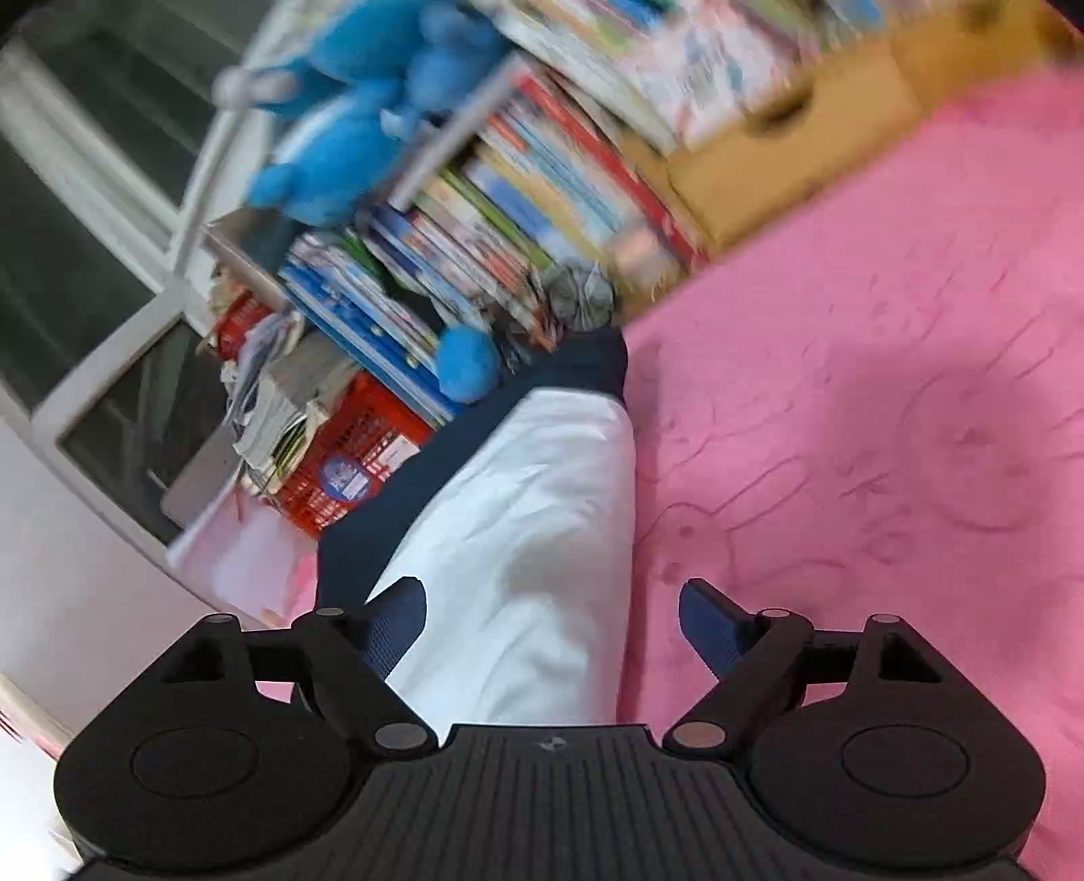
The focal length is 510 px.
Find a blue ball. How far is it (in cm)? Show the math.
Location: (468, 359)
Opposite edges: (435, 364), (500, 364)
Size in the image = 500 − 435 = 65 px
Physical size ≈ 6.6 cm
Depth = focal length × physical size / size in the image = 510 × 6.6 / 65 = 51.8 cm
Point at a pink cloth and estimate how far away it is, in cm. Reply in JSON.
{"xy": [856, 408], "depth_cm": 16.3}
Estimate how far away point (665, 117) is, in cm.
32.8
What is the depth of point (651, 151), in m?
0.35
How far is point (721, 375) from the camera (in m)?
0.24
